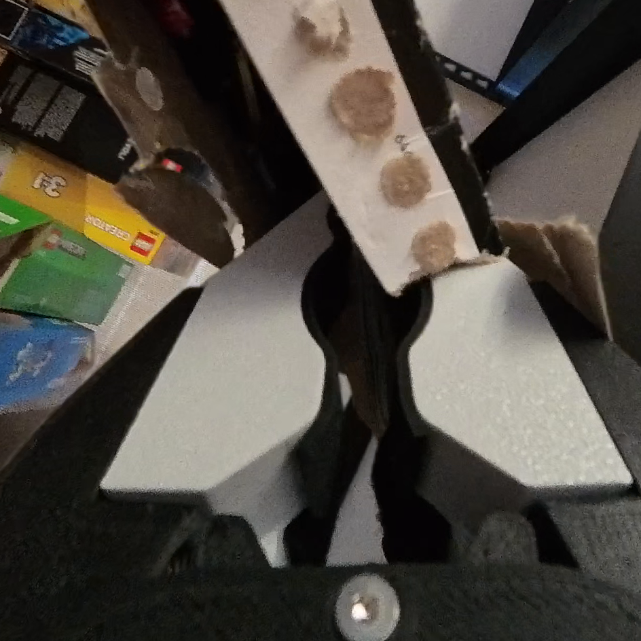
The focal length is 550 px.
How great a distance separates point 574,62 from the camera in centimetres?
48.3

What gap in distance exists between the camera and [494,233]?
91mm

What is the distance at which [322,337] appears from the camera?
0.326 ft

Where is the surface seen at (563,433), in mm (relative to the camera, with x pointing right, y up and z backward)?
(32, -14, -71)

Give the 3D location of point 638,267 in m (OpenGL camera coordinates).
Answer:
(0.156, 0.027, -0.251)

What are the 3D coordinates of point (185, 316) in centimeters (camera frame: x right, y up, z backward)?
(-2.1, 0.2, -9.3)

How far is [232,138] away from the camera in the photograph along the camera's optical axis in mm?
125

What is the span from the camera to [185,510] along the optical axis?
0.227ft

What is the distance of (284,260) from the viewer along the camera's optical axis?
10.2 cm

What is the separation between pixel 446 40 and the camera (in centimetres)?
83.8

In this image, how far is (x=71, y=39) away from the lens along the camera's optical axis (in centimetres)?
53.8

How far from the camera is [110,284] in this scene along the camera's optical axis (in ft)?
2.394
